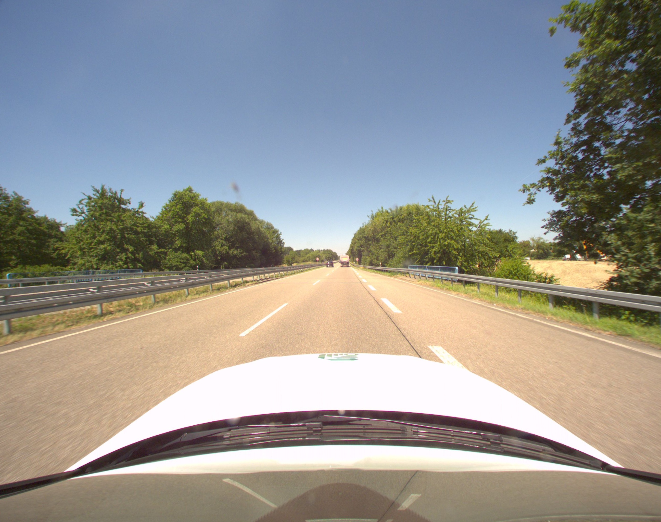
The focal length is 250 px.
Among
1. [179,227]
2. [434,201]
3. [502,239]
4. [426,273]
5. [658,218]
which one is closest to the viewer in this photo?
[658,218]

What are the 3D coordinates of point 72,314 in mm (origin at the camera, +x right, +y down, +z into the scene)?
(-7543, 1559, 7103)

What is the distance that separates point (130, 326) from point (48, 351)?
1686 millimetres

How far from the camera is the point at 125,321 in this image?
663 cm

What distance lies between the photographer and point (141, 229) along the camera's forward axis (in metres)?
32.0

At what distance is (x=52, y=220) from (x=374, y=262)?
211ft

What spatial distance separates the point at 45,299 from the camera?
6.29 m

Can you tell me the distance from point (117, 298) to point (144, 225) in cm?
3223

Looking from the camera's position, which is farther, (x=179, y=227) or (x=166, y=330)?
(x=179, y=227)

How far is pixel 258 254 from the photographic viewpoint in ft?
214

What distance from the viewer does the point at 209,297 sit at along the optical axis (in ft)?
36.5

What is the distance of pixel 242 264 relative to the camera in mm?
54870

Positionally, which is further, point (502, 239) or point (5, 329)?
point (502, 239)

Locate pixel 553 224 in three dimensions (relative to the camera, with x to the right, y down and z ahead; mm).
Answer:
(9405, -1509, 10670)

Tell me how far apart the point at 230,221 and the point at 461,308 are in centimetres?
5273

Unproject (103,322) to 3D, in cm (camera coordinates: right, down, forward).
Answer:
(-611, 163, 653)

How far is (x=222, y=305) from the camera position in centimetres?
914

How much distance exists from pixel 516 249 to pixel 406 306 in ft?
78.8

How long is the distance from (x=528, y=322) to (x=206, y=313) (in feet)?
29.3

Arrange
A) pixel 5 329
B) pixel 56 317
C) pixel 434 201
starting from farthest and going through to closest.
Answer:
pixel 434 201, pixel 56 317, pixel 5 329

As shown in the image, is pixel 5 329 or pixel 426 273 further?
pixel 426 273

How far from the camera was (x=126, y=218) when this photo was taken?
29.7 m

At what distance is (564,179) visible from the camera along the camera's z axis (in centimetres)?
966
